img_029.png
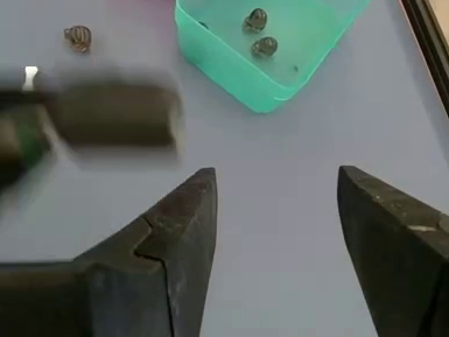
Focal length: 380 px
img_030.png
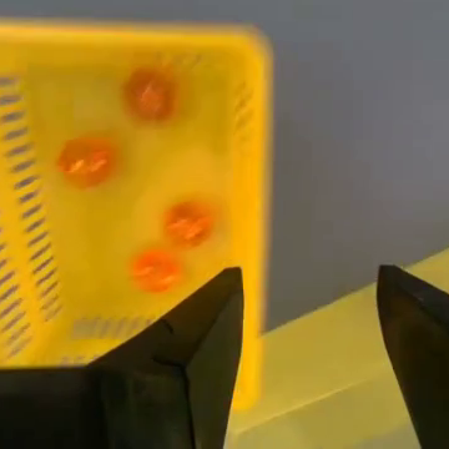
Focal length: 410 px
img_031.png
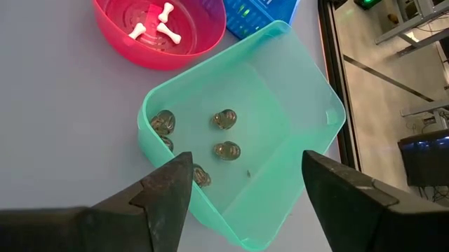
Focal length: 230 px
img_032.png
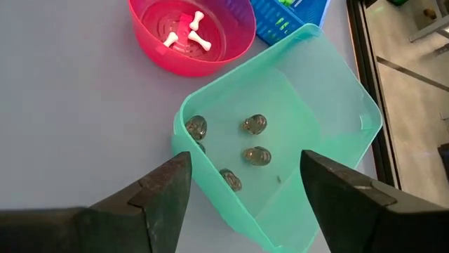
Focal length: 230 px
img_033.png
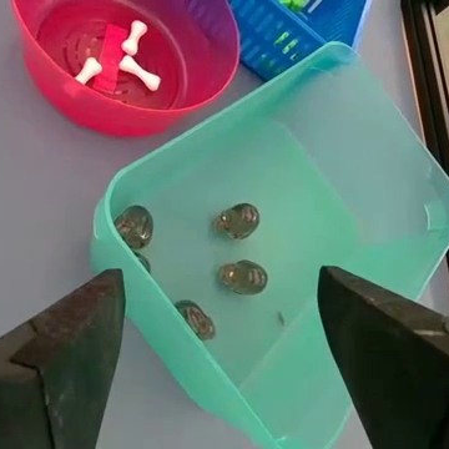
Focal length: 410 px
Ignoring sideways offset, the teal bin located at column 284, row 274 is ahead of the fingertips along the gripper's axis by 12.3 centimeters.
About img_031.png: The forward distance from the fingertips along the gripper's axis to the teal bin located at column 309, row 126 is 16.0 centimeters.
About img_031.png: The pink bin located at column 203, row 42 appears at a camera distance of 23.1 centimeters.
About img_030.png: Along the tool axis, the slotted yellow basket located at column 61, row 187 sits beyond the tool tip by 8.8 centimeters.
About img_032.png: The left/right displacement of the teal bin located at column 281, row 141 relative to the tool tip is 5.2 centimeters to the right.
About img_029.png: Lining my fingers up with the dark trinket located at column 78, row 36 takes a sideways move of 15.1 centimeters to the left.
